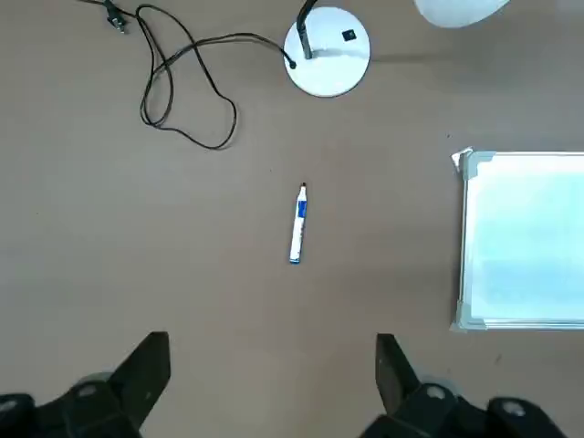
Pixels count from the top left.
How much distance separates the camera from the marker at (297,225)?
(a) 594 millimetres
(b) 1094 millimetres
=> (a)
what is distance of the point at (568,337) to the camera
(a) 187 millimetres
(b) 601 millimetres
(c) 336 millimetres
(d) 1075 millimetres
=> (b)
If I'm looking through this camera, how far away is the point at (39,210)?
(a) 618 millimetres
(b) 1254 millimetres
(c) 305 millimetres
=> (a)
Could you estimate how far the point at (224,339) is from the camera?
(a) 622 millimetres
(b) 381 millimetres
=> (a)
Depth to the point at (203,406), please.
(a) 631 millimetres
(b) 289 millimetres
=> (a)
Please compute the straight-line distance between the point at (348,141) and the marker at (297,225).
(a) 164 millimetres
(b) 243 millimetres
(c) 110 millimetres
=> (a)
